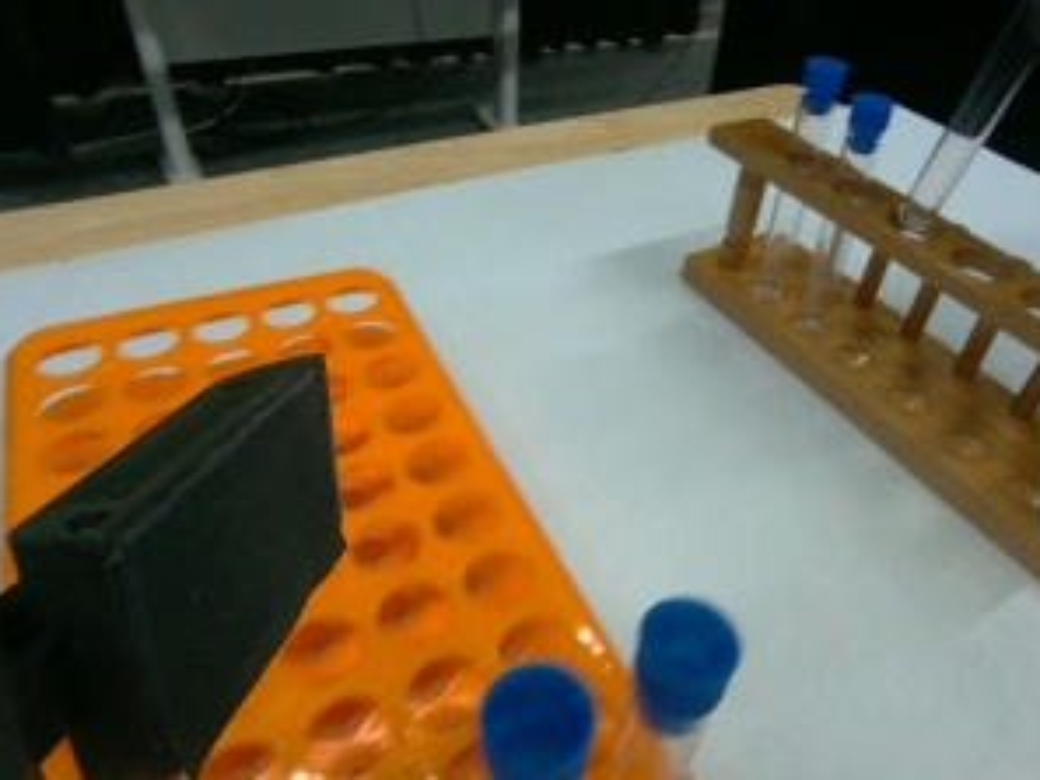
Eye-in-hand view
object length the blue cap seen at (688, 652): 21 mm.
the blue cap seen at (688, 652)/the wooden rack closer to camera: The blue cap.
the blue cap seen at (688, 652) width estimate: 14 mm.
